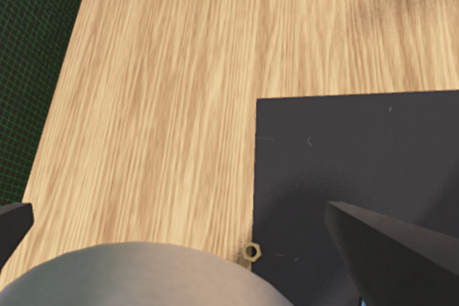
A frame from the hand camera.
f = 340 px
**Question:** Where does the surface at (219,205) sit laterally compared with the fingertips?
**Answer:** 0.8 inches to the right

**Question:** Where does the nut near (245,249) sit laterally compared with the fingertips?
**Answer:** 1.6 inches to the right

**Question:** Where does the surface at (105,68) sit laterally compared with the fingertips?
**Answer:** 3.8 inches to the left

